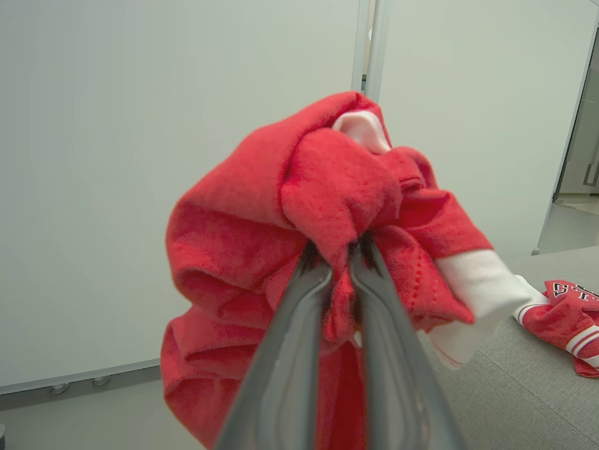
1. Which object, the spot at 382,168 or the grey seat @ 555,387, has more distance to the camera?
The grey seat @ 555,387 is the farther one.
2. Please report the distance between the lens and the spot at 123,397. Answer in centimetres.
Estimated at 75.5 centimetres.
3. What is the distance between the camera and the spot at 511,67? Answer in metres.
0.911 metres, roughly.
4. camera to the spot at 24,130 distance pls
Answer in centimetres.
Estimated at 55.8 centimetres.
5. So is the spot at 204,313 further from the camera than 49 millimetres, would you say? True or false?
True
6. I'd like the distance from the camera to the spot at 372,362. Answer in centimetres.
Around 6.0 centimetres.
